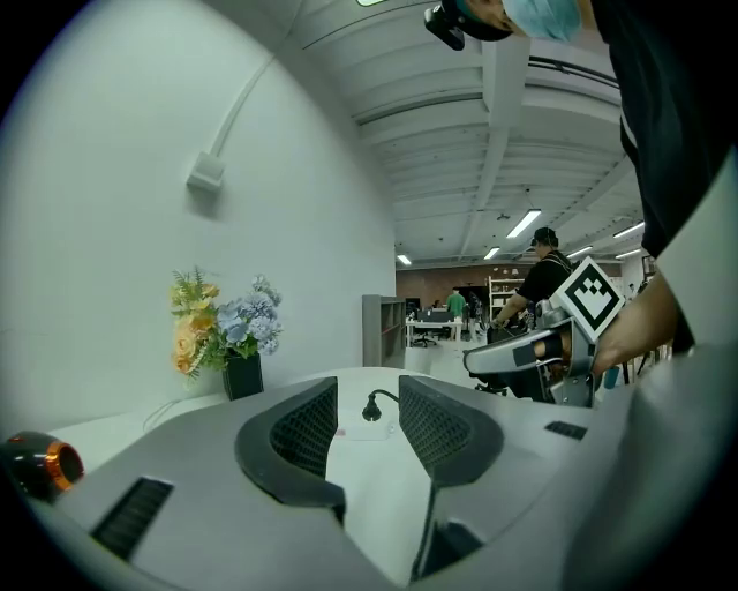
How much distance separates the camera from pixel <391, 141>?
151.4 centimetres
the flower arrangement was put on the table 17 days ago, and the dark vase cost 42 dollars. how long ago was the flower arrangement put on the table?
it was put there 17 days ago.
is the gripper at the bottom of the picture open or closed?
it's open, with a gap between the two jaws.
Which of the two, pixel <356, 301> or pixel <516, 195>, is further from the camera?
Pixel <516, 195>
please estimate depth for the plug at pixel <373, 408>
29.1 centimetres
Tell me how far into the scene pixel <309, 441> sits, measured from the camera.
7.9 centimetres
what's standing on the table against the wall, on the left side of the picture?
a vase of flowers
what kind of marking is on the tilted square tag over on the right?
a blocky black and white pattern
